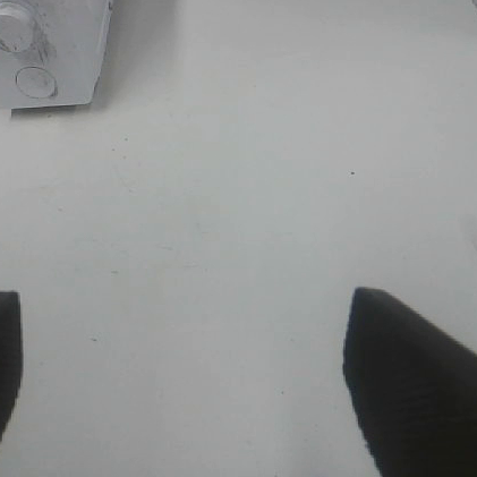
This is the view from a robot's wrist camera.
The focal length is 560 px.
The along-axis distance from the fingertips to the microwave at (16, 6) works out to 38 cm.
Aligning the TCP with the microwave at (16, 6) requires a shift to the left.
